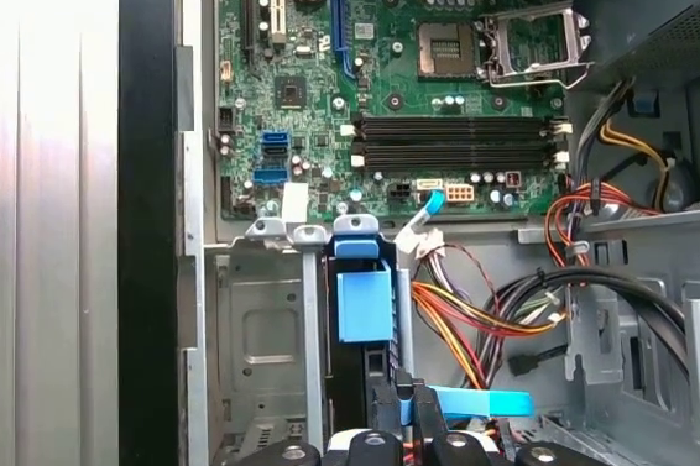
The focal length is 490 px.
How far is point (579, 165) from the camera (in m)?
0.344
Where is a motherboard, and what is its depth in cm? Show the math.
Pixel: (366, 27)
Endpoints: (219, 67), (549, 67)
Apparent size = 549 - 219 = 330 px
Real size ≈ 22.5 cm
Depth = focal length · real size / apparent size = 490 · 22.5 / 330 = 33.4 cm
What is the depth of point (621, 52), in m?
0.303
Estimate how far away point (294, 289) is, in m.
0.334
